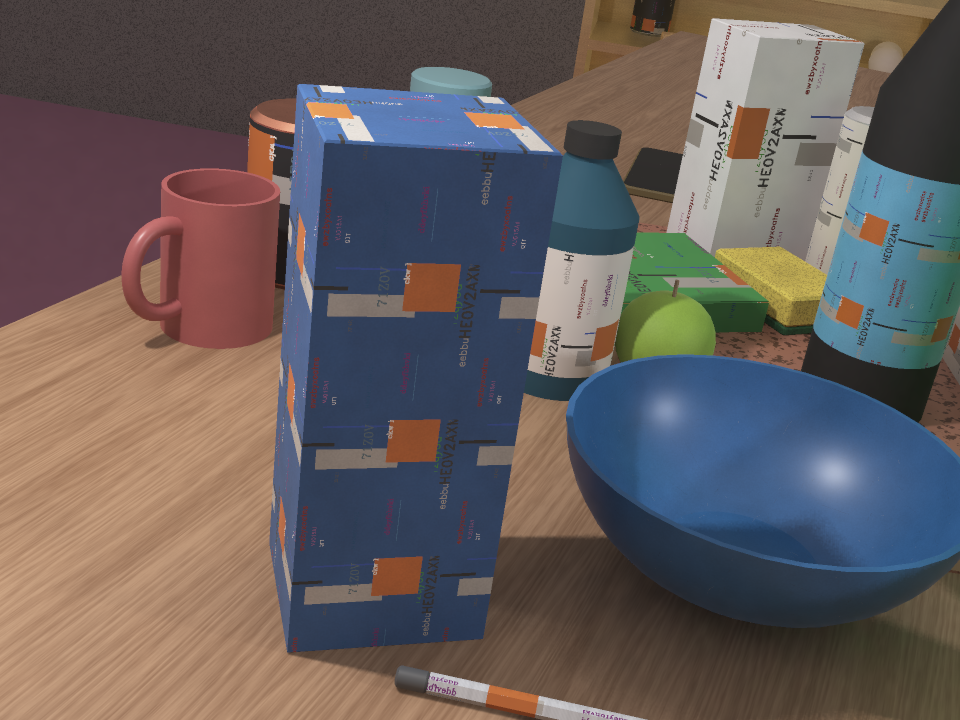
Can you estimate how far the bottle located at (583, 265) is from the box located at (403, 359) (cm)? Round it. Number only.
25

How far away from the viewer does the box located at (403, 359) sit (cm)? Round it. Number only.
40

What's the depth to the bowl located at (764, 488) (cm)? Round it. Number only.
58

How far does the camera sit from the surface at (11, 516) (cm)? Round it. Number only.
50

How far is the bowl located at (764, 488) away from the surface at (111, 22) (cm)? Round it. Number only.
302

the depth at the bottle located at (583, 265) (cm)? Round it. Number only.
63

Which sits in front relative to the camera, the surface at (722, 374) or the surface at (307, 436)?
surface at (307, 436)

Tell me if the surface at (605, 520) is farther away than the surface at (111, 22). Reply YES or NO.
NO

